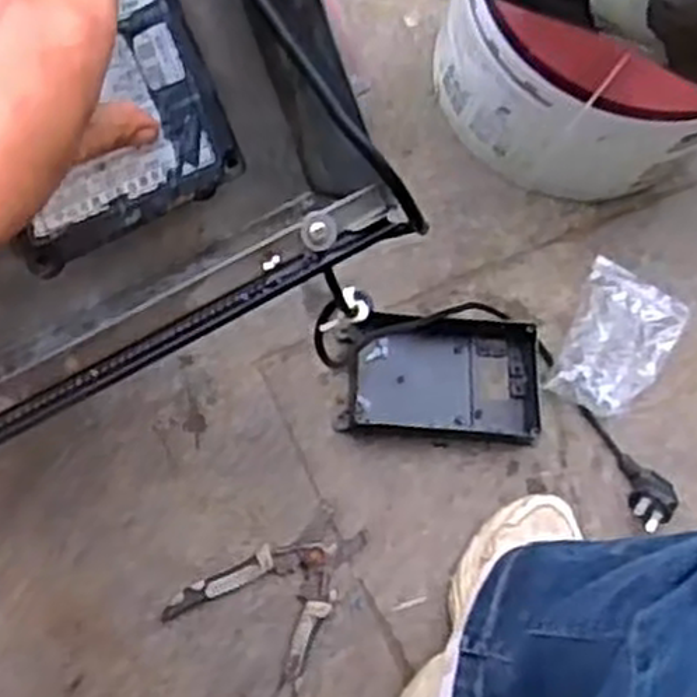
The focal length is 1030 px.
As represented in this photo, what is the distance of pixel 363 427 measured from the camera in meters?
0.904

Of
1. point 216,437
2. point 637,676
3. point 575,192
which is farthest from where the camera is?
point 575,192

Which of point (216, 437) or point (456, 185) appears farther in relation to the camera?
point (456, 185)

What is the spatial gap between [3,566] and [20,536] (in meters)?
0.026

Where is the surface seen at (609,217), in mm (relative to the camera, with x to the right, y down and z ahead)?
(243, -126, 1021)

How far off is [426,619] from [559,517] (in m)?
0.135

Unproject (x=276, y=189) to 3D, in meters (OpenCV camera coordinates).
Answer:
(-0.035, -0.076, 0.489)

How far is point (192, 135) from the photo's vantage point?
411 millimetres

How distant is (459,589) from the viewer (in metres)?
0.868

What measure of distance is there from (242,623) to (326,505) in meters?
0.118

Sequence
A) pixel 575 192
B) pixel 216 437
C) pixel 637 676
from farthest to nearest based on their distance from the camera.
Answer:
1. pixel 575 192
2. pixel 216 437
3. pixel 637 676

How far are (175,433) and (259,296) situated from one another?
488 mm

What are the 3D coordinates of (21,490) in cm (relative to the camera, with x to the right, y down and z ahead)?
(-27.1, 11.8, 83.0)

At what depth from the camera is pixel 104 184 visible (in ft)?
1.308

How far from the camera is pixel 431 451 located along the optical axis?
3.005 ft

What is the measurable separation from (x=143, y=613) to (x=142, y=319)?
1.604 ft

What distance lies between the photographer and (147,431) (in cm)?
87.1

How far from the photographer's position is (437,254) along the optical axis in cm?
98.3

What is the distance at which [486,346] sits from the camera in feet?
3.092

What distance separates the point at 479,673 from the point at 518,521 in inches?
6.37

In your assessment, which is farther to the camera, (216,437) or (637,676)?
(216,437)

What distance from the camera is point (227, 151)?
0.424 meters

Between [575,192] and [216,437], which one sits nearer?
[216,437]
